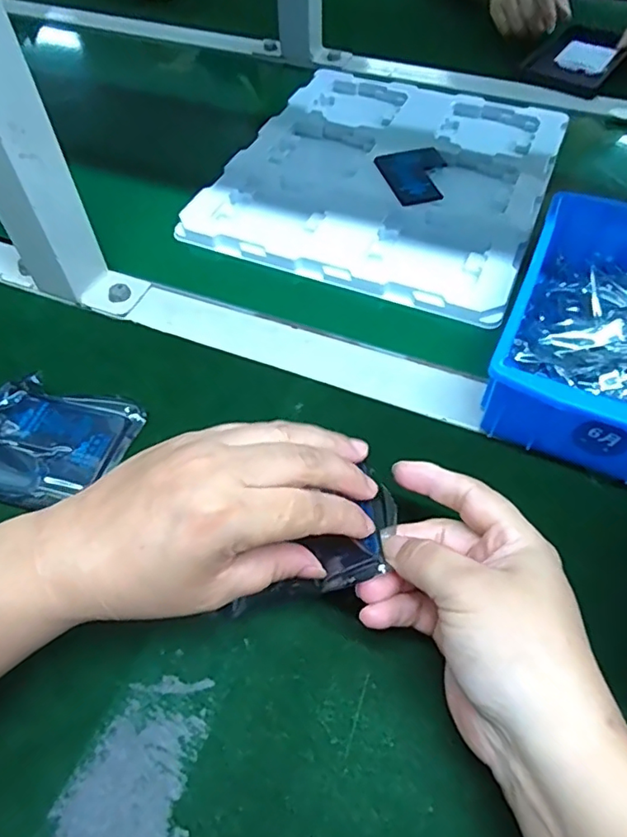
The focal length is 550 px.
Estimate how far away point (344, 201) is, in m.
0.508
